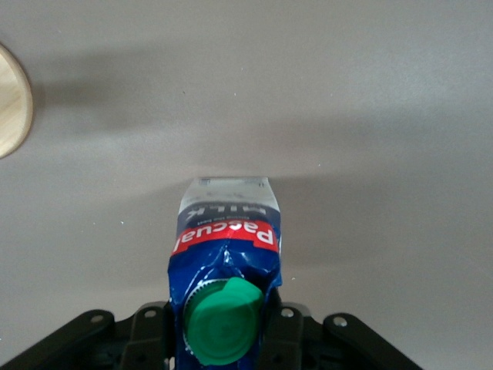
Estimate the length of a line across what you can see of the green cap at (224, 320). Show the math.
True size: about 3.2 cm
Opposite edges: (182, 322), (259, 319)
Size in pixels = sqrt((259 - 182)^2 + (322 - 319)^2) = 77 px
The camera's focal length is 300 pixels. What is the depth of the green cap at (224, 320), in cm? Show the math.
Distance = focal length * true size / size in pixels = 300 * 3.2 / 77 = 12.5 cm
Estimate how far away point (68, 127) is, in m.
0.29
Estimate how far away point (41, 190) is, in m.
0.31
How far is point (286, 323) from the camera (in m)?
0.11
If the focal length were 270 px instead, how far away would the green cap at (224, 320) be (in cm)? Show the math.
Distance = focal length * true size / size in pixels = 270 * 3.2 / 77 = 11.2 cm
